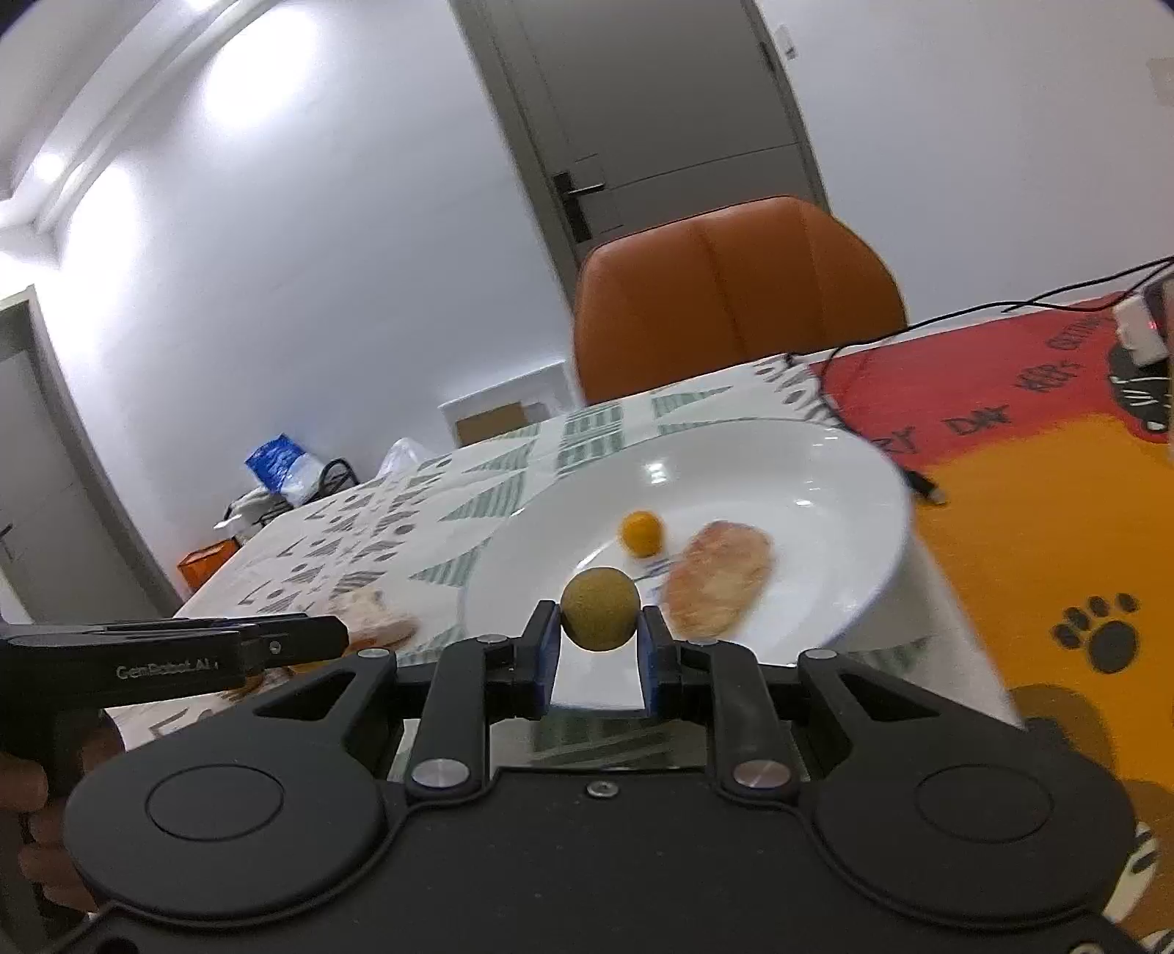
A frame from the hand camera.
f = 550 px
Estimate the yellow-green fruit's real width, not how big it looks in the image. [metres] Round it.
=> 0.02 m.
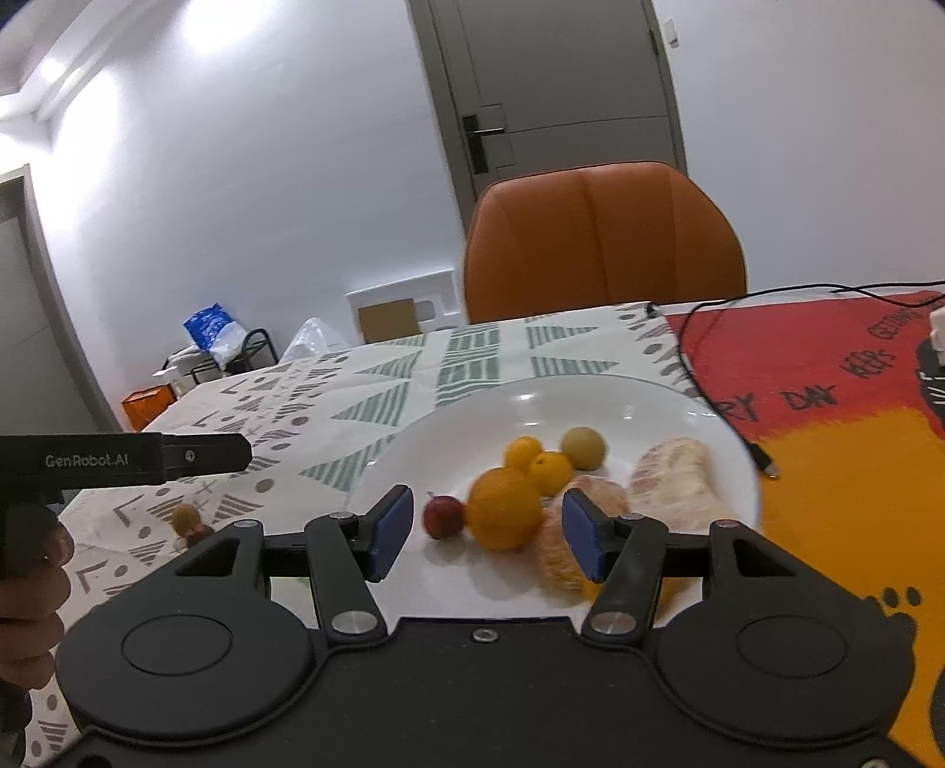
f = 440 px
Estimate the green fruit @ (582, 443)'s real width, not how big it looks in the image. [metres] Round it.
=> 0.03 m.
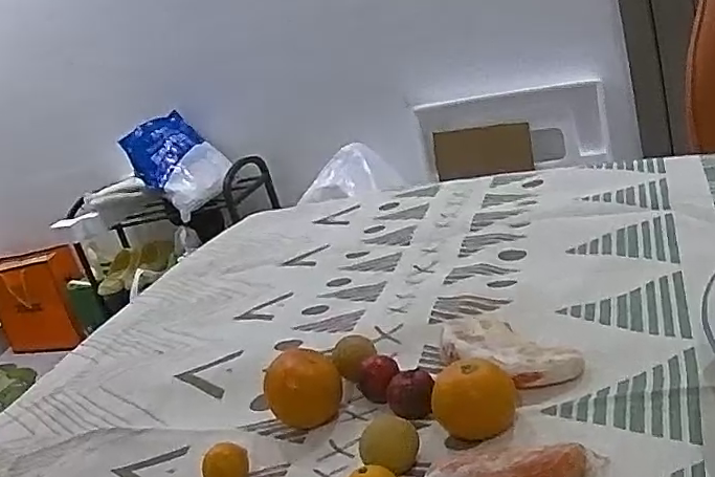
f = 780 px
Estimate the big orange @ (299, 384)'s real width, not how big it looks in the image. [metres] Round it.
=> 0.04 m.
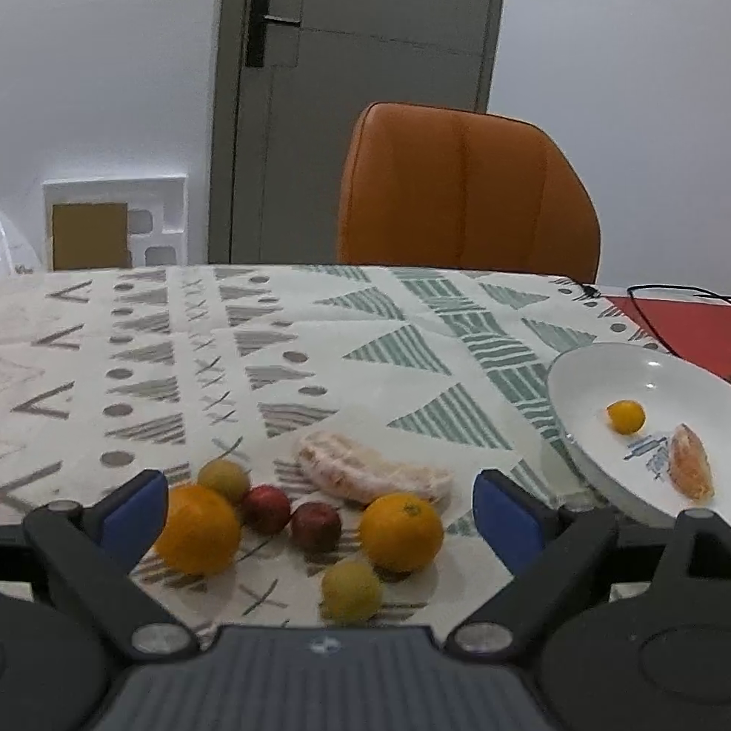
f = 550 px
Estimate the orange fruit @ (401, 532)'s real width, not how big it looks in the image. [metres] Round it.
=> 0.04 m.
